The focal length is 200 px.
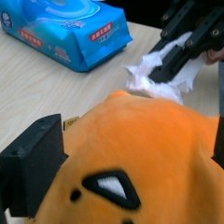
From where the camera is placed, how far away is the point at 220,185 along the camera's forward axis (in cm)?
9.9

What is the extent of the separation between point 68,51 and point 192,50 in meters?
0.170

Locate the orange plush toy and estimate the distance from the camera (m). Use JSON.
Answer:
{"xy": [148, 150], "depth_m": 0.118}

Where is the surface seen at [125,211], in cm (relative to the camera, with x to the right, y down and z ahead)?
(0.6, 4.4, 8.9)

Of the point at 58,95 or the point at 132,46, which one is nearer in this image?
the point at 58,95

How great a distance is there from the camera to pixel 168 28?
0.653 feet

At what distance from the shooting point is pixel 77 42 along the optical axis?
0.274 metres

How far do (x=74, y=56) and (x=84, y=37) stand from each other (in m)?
0.030

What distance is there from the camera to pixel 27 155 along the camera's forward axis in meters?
0.067

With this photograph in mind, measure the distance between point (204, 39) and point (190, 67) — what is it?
2.8 centimetres

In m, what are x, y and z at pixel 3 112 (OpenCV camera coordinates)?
(-0.129, 0.001, 0.246)

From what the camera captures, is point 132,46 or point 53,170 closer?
point 53,170

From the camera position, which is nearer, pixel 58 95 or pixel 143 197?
pixel 143 197

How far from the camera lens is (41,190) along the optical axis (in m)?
0.078

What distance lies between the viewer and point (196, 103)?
27.4 centimetres

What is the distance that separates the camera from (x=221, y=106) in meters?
1.225

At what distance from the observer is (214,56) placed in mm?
206

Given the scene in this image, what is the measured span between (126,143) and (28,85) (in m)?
0.208
